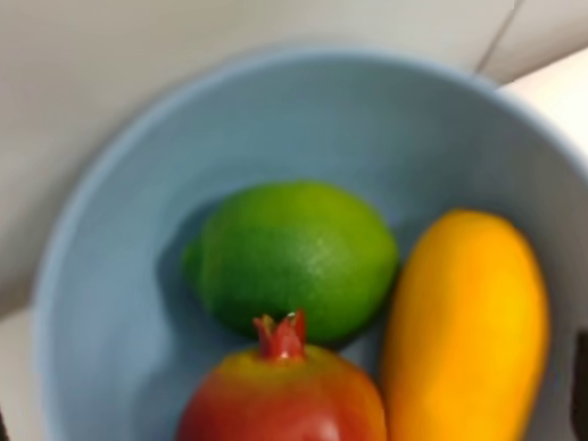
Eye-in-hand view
| the pomegranate at (x=283, y=419) distance to camera (mm) | 207 |
| the surface at (x=316, y=115) camera range (mm) | 282 |
| Distance (the green fruit at (x=295, y=254), the surface at (x=448, y=299)) (mm) | 58 |
| bowl position in the image | (x=115, y=277) |
| pixel of the mango | (x=468, y=346) |
| camera depth of the surface at (x=488, y=393) (mm) | 234 |
